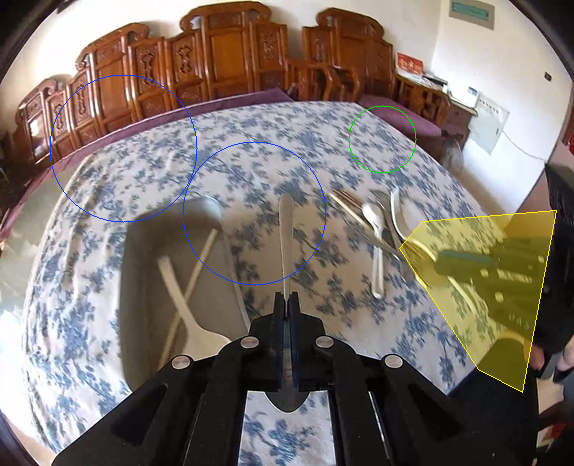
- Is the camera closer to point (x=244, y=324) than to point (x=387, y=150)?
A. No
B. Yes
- B
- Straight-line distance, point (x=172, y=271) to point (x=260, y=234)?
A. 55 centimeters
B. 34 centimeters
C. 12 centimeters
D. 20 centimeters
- C
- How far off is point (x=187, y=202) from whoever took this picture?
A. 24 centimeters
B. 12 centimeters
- A
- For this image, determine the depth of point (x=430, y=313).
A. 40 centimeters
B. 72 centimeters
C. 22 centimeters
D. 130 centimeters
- C
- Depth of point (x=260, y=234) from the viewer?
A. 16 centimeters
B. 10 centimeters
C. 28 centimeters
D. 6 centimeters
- C
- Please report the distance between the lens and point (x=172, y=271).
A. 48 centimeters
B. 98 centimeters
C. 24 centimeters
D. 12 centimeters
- C
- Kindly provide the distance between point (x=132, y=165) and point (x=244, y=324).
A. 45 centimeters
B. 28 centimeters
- A
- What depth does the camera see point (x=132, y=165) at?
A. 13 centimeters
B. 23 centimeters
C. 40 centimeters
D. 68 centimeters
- C
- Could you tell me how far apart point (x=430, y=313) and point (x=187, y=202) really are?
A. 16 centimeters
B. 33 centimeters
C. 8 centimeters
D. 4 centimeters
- B
